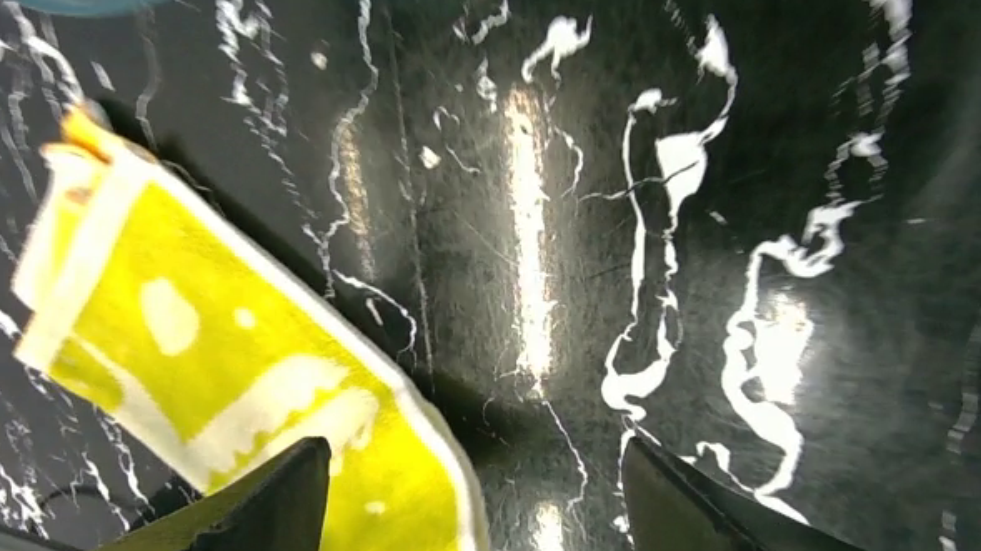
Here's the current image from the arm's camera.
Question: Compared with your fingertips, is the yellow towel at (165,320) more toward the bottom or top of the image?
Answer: Top.

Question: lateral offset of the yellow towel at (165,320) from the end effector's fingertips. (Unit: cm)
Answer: Left by 13.5 centimetres.

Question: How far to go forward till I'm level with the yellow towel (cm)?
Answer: 11.7 centimetres.

